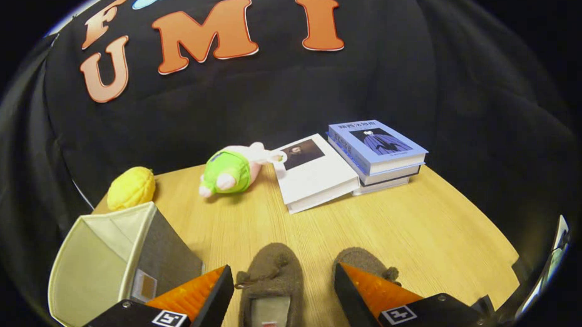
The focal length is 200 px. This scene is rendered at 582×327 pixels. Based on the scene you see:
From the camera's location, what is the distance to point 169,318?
50mm

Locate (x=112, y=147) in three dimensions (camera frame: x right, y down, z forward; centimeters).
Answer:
(-79.9, -11.2, 66.4)

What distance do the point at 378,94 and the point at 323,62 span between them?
0.880ft

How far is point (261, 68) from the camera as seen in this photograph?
25.45 inches

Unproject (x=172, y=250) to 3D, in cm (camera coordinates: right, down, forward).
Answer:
(-16.8, 13.7, 23.0)

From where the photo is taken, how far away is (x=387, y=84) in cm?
72.9

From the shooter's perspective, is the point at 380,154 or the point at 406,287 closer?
the point at 406,287

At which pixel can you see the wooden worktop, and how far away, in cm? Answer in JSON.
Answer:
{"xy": [440, 232], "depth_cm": 29.9}

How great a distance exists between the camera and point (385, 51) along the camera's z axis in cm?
65.5

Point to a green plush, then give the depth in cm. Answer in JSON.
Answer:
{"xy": [229, 171], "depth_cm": 43.2}

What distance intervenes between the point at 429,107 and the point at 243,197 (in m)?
0.922

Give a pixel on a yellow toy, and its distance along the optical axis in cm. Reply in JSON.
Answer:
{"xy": [131, 188], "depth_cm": 44.1}

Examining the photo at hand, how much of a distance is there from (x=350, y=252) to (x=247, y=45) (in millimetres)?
738

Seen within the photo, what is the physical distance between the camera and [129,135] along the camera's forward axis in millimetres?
660

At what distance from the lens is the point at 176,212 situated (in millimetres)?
463

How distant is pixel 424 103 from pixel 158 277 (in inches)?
43.04

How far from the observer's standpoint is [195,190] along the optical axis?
565mm

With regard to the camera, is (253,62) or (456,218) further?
(253,62)

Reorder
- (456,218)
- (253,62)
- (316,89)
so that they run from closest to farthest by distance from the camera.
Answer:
(456,218) < (253,62) < (316,89)

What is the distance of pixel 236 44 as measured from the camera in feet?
1.907

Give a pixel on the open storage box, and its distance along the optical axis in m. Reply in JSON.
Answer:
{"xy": [117, 261], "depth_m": 0.248}
